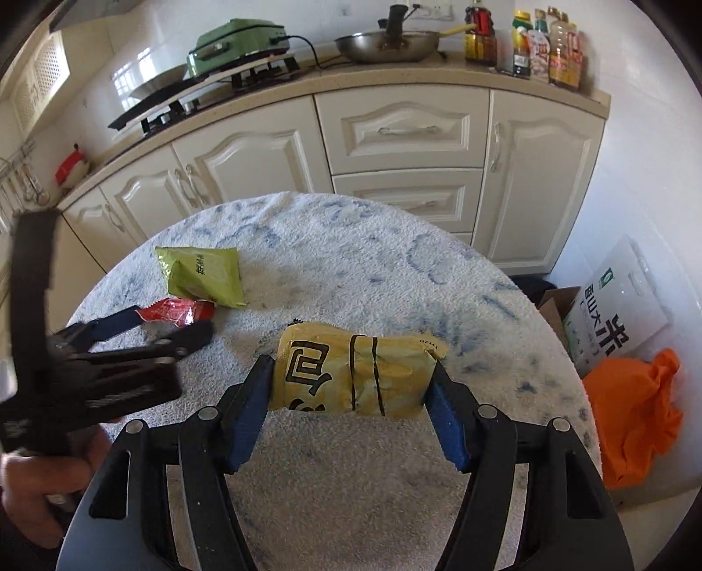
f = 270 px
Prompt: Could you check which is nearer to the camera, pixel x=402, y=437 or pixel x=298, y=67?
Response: Pixel x=402, y=437.

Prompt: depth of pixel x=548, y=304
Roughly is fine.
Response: 66 cm.

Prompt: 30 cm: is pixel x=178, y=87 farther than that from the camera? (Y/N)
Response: Y.

